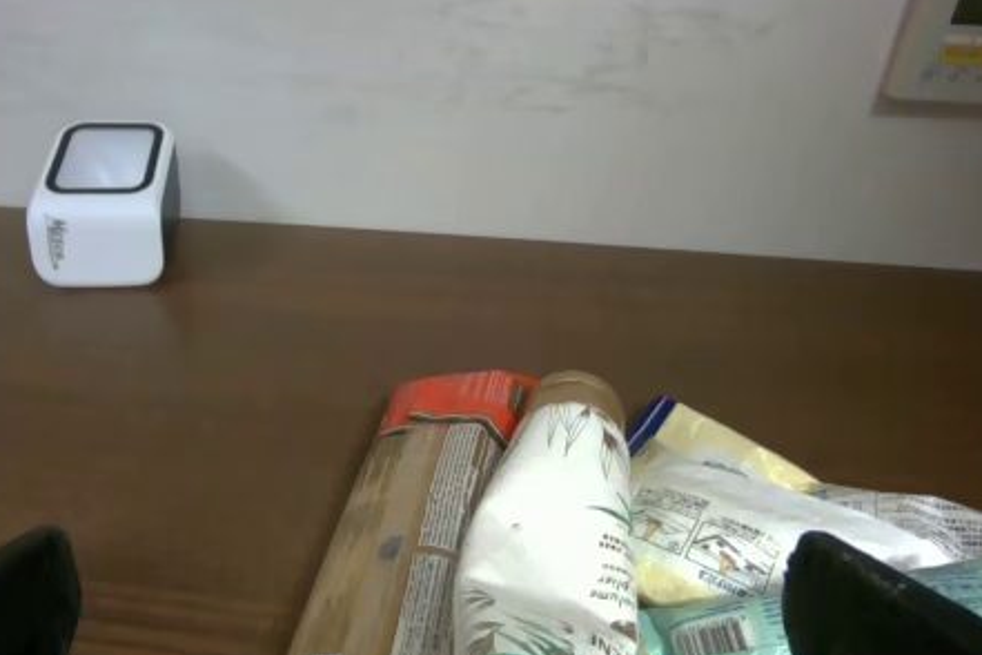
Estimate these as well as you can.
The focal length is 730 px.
jaws-to-green packet translation: Right: 96mm; down: 137mm; forward: 100mm.
